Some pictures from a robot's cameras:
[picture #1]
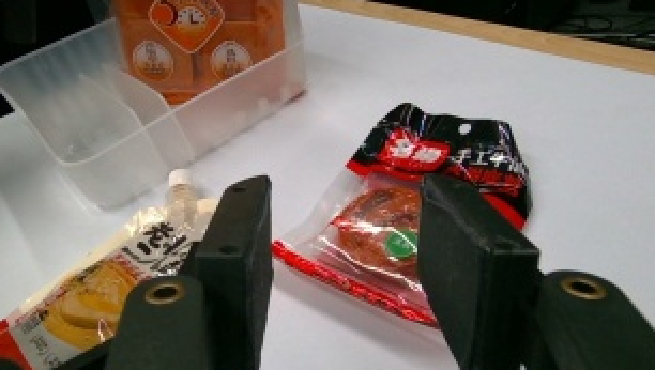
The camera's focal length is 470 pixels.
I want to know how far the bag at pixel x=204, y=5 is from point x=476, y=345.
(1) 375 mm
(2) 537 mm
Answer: 1
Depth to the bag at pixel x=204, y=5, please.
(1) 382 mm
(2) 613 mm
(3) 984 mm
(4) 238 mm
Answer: 1
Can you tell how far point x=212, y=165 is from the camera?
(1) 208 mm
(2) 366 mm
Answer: 2
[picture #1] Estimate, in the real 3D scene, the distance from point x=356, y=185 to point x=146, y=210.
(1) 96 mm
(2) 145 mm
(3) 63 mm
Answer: 2
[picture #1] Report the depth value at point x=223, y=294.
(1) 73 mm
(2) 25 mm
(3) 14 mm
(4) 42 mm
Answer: 1
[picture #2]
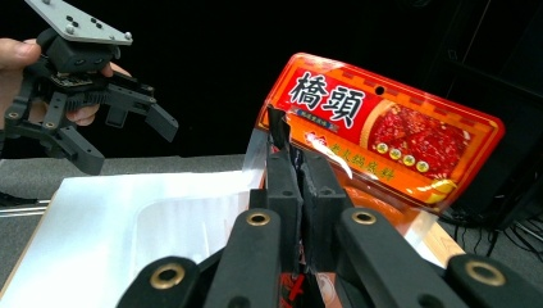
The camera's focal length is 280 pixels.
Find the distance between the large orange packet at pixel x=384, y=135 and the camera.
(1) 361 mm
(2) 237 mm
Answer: 2
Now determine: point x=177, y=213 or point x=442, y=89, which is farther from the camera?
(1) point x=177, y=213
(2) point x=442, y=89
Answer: 2
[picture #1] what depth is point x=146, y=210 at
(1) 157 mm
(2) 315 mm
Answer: 2
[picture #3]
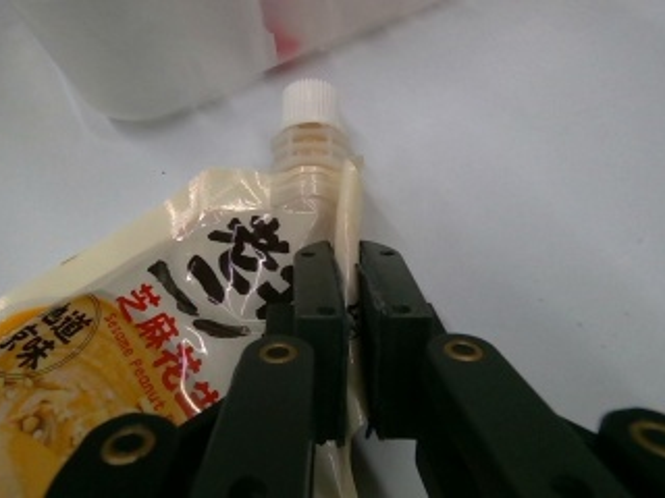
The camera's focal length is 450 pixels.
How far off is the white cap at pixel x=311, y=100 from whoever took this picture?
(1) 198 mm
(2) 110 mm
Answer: 2
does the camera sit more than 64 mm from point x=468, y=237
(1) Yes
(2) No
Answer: 1
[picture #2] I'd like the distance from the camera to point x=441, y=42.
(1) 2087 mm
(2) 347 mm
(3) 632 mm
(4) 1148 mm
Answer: 4
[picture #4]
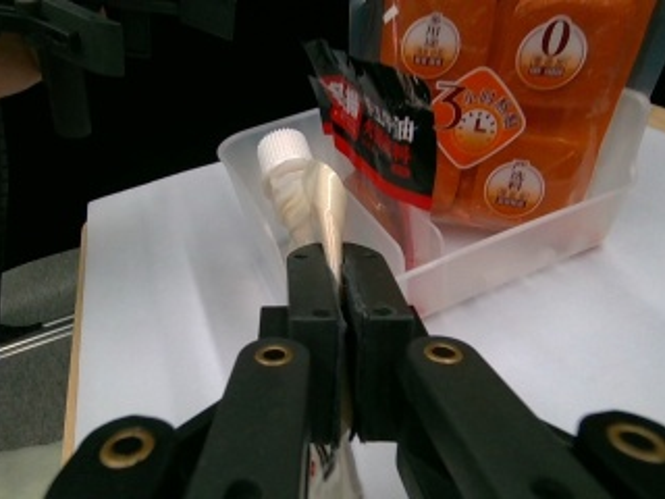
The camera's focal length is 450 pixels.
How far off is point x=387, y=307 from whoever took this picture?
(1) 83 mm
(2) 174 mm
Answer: 1
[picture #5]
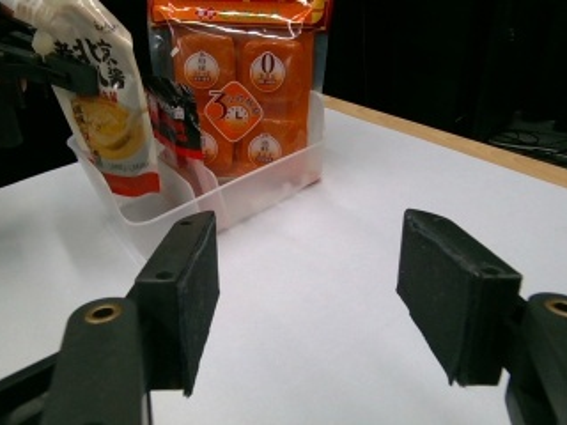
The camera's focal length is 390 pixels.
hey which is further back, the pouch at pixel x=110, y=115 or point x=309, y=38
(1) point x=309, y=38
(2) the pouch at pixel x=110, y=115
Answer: 1
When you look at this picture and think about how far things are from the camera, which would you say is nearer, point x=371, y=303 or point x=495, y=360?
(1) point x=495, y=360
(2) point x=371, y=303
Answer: 1
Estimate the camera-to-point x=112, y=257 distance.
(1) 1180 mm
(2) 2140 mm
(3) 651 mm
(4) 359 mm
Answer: 4
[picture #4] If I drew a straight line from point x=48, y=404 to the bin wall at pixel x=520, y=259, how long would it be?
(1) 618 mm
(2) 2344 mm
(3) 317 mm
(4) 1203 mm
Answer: 4
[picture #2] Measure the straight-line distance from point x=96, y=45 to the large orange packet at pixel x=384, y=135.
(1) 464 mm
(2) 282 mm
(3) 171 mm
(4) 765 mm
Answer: 2
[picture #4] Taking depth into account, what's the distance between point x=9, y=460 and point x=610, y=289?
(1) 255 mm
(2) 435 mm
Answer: 2
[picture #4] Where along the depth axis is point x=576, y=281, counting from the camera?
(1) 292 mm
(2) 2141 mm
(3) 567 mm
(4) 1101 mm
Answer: 1
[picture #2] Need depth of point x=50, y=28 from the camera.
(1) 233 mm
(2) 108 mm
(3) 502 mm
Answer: 1
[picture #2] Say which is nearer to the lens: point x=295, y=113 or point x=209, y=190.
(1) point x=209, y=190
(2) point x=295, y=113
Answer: 2
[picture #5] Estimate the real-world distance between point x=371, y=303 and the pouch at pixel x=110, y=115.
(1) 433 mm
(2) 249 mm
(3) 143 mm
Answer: 2
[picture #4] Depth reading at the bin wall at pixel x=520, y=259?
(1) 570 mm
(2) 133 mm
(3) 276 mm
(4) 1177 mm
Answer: 3
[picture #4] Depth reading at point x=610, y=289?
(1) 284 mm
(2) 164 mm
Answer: 1
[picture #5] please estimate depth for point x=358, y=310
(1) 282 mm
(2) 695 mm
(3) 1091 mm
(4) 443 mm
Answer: 1
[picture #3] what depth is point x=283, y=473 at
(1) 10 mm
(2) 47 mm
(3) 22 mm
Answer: 2
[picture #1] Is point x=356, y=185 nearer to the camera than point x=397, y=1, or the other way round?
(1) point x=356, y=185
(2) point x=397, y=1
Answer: 1
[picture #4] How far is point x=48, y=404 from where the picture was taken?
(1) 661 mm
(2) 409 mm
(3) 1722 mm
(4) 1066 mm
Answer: 4
